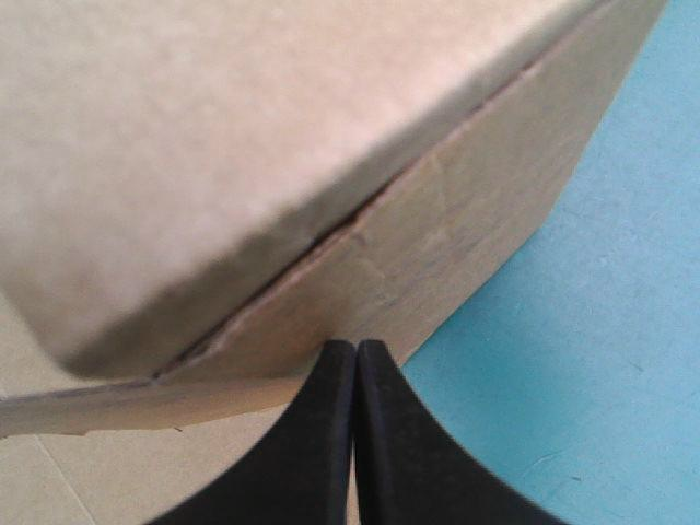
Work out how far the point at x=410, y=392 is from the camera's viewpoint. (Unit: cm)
Around 9.5 centimetres.
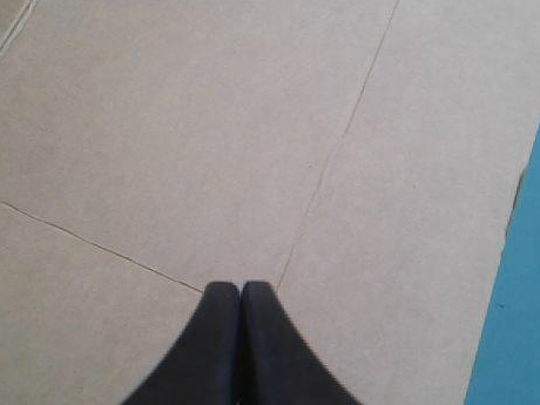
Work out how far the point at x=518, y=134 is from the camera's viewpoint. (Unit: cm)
Around 32.5 centimetres.
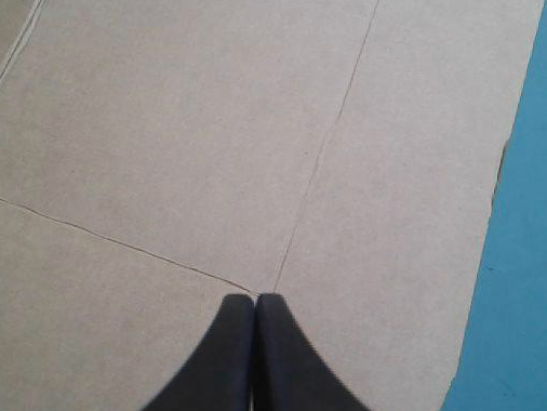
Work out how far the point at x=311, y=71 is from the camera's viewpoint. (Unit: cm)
Around 31.0 centimetres.
